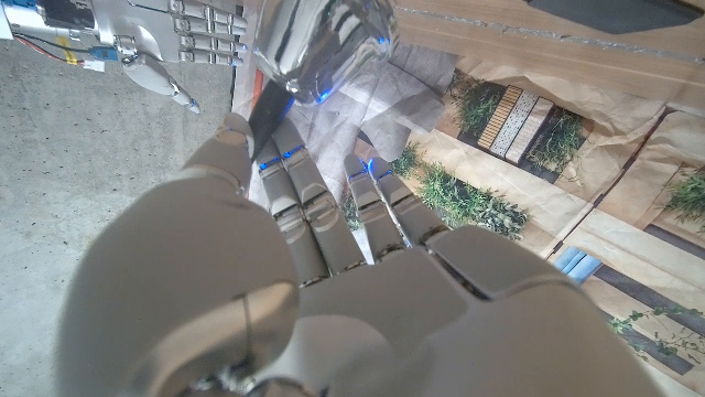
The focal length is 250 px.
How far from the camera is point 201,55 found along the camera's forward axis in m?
0.409

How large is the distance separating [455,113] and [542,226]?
0.942ft

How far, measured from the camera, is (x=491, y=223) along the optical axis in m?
0.573

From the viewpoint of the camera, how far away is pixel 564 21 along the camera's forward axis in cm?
23.0

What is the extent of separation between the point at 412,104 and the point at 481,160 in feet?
0.685

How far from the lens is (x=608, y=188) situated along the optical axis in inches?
17.76

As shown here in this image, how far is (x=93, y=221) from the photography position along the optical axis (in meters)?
0.793

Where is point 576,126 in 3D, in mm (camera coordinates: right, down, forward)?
(431, -134, 463)

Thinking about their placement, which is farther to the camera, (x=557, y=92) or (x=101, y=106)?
(x=101, y=106)

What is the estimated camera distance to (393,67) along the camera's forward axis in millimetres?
630

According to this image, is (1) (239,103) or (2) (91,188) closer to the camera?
(2) (91,188)

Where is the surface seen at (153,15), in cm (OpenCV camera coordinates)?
(-26.9, -24.0, 34.3)

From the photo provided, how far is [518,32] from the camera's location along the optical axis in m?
0.290

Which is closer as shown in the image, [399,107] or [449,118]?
[449,118]

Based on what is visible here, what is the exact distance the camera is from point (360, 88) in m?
0.687

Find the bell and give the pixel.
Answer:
(322, 44)

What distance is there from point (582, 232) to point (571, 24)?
1.339ft

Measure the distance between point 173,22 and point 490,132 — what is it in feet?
1.965
